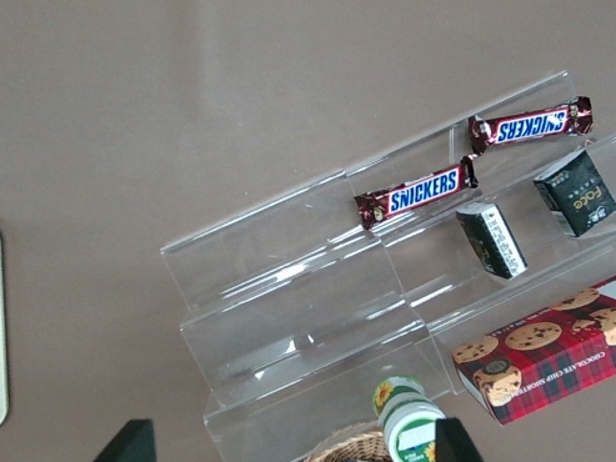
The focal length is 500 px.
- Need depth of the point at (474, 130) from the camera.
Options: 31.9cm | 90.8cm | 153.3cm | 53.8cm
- 53.8cm
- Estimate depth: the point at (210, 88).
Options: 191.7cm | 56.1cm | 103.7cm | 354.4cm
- 56.1cm
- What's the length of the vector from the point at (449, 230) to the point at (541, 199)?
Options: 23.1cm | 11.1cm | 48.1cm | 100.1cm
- 11.1cm
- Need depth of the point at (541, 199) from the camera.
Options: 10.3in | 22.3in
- 22.3in
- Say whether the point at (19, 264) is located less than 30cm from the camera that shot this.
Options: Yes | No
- No
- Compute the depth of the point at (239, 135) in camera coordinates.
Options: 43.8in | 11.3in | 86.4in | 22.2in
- 22.2in
